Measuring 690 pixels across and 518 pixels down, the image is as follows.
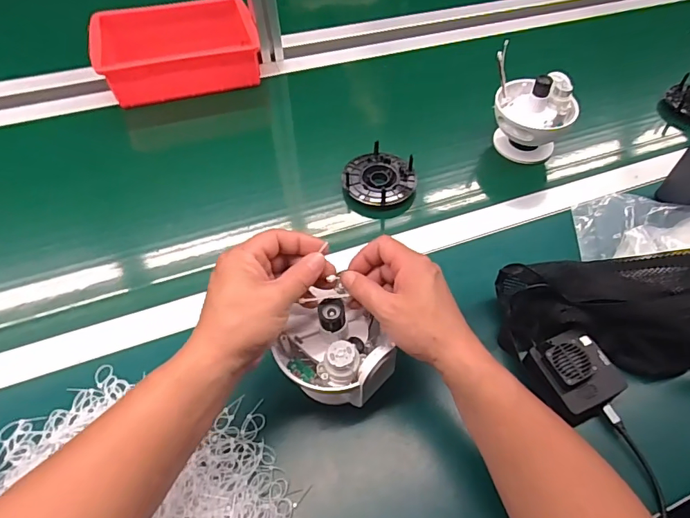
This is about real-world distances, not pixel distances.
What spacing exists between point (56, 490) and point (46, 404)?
0.723 ft

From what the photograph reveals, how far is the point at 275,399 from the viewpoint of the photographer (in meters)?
0.47

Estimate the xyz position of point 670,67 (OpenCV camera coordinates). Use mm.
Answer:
(550, -323, 722)

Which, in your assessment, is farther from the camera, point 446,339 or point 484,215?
point 484,215

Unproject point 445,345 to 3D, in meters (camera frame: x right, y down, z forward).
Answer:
(0.080, 0.069, 0.356)

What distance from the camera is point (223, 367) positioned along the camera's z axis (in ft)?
1.13

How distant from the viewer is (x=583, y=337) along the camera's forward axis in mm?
462

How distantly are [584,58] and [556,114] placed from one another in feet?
0.98

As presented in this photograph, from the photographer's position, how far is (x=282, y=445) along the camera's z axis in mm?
447

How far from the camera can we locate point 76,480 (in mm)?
291

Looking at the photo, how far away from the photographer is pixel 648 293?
0.43 m

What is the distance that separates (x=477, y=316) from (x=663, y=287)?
19.0 cm

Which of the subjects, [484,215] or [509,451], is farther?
[484,215]

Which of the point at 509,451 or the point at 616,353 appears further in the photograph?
the point at 616,353

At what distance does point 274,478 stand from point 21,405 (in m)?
0.26

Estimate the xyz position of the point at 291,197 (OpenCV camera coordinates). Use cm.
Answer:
(-11.8, -13.8, 104.0)

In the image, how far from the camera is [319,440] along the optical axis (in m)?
0.45

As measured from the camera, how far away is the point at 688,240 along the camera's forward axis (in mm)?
506

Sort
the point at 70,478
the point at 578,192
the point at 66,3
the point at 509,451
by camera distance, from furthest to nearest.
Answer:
the point at 66,3 → the point at 578,192 → the point at 509,451 → the point at 70,478

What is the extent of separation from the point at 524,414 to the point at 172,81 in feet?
2.28

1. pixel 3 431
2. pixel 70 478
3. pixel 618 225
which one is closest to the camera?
pixel 70 478

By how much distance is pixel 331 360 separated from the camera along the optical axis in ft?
1.29

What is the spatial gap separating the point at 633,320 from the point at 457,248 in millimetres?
219
